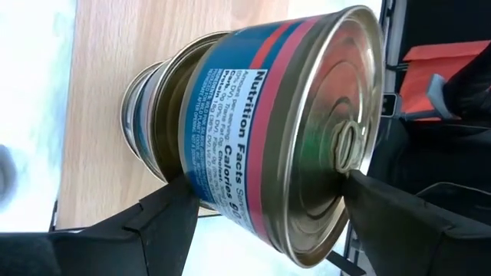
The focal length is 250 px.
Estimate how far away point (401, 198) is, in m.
0.075
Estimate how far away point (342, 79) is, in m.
0.086
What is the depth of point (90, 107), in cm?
18.8
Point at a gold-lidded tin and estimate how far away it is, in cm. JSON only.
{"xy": [280, 116], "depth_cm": 6.7}
